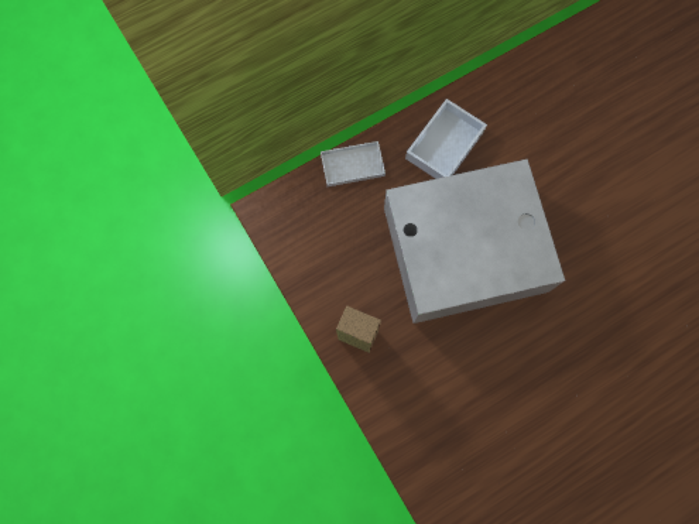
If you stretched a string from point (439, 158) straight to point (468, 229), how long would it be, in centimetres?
13.8

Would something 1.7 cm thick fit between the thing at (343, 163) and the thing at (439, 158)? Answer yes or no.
yes

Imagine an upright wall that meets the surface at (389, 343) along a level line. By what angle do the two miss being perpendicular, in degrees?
0

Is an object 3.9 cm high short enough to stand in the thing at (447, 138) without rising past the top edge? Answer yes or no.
no

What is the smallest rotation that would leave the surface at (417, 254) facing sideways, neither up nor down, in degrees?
90

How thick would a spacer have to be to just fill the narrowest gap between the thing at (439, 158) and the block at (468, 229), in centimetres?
1.3

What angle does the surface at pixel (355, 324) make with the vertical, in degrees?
90

